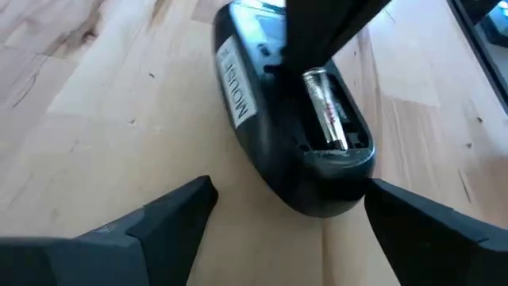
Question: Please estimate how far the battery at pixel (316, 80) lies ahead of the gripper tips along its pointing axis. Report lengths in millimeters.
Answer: Estimated 11 mm.

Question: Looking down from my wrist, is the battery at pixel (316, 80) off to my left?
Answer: no

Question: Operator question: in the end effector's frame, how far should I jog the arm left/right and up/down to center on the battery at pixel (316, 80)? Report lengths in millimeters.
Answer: Move the gripper 14 mm right and 44 mm up.

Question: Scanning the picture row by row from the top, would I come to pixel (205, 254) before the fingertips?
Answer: No.

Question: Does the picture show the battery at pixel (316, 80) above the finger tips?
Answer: Yes.

